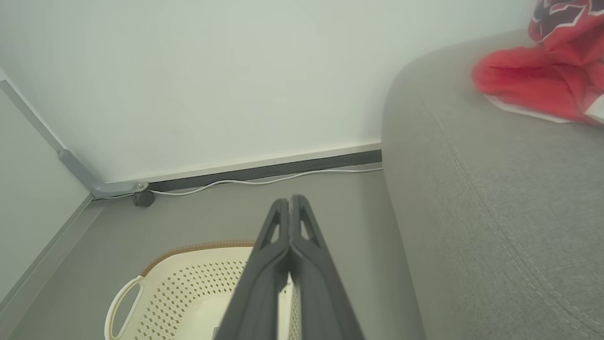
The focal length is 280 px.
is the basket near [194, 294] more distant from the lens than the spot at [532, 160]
Yes

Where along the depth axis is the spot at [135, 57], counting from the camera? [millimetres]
685 millimetres

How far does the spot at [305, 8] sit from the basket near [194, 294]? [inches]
26.0 inches

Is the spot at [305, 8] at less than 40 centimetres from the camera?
No

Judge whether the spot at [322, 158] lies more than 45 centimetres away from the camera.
Yes

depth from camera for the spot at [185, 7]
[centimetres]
61.4 centimetres

